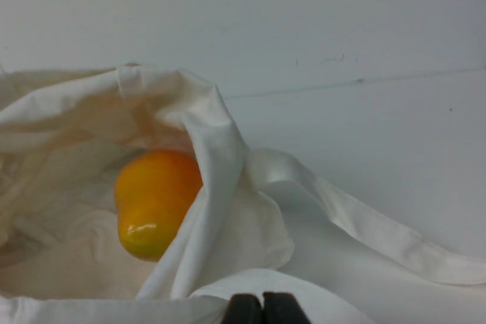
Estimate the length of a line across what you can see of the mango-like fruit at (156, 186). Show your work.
Real size ≈ 7.6 cm
Edge pixels: (125, 248), (176, 150)
Size in pixels = √((176 − 125)² + (248 − 150)²) = 110 px
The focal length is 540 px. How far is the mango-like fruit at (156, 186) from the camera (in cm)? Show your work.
Distance from the camera = focal length × real size ÷ size in pixels = 540 × 7.6 ÷ 110 = 37.3 cm
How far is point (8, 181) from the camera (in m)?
0.365
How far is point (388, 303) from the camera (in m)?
0.333
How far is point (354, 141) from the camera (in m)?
0.488
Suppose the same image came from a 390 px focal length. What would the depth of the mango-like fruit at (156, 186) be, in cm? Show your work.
Distance from the camera = focal length × real size ÷ size in pixels = 390 × 7.6 ÷ 110 = 26.9 cm
